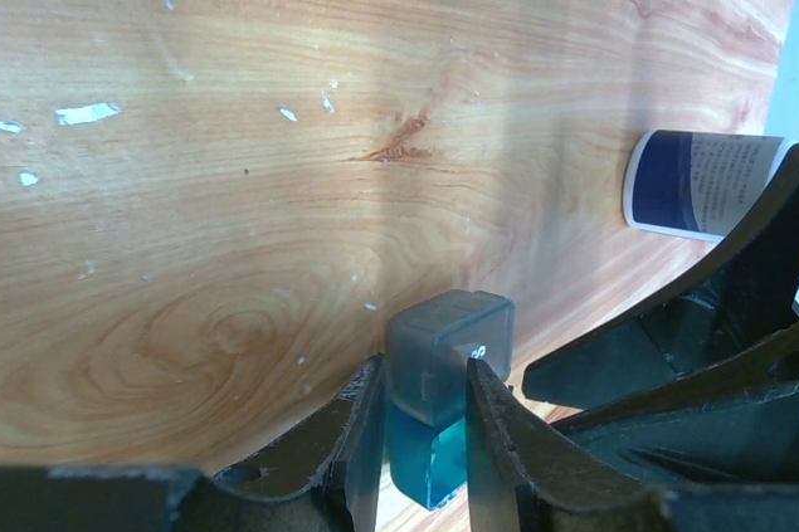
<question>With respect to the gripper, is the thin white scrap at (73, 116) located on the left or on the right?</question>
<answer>left</answer>
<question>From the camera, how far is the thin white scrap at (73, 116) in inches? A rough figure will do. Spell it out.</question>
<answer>three inches</answer>
